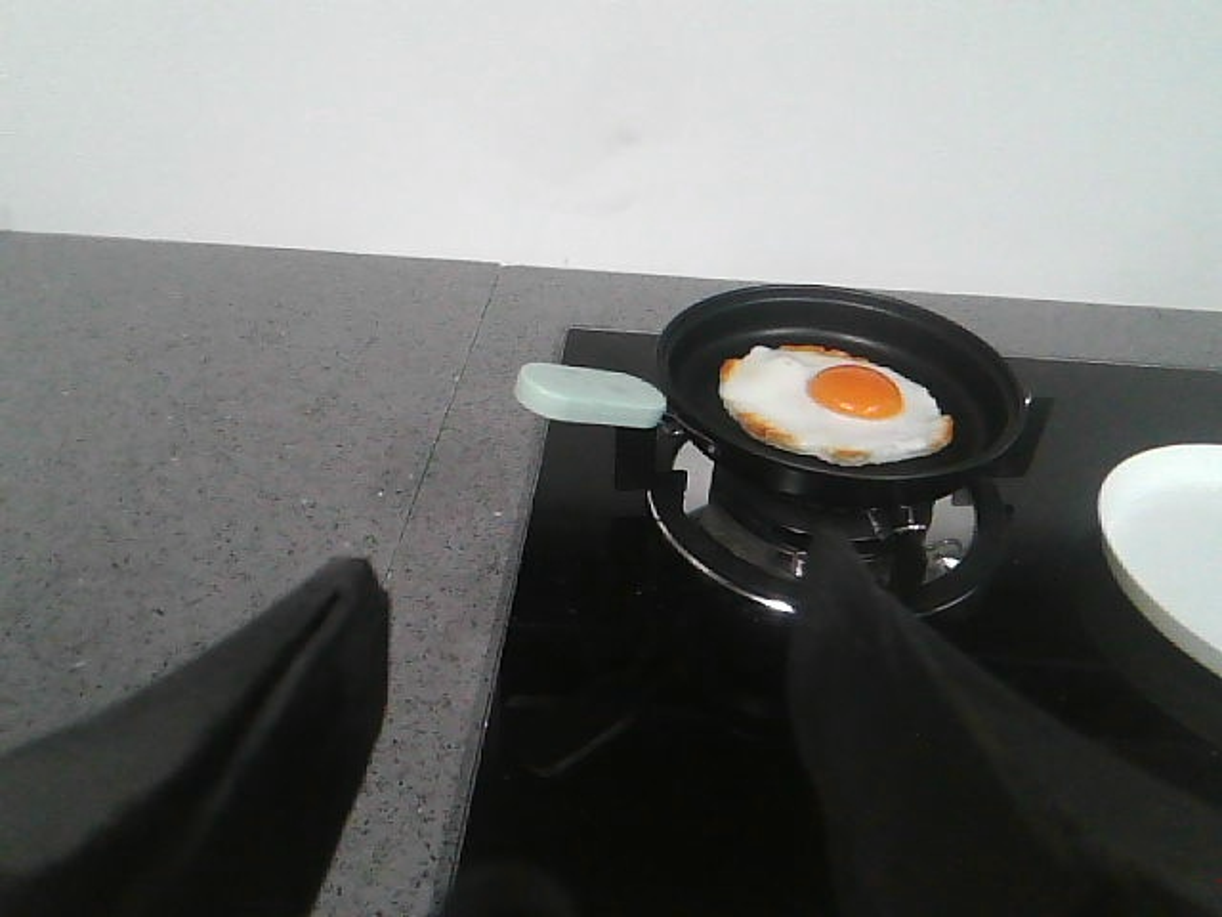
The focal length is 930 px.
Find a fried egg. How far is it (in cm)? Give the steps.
Pixel: (808, 400)
Edge pixels: (721, 375), (950, 438)
Apparent span = sqrt((950 - 721)^2 + (438 - 375)^2) = 238 px
Actual span ≈ 10.6 cm
Distance = focal length * actual span / apparent span = 930 * 10.6 / 238 = 41.4 cm
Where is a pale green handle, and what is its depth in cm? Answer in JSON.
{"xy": [562, 392], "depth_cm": 34.9}
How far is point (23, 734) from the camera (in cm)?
35.9
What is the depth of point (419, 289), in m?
0.677
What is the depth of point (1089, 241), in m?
0.682
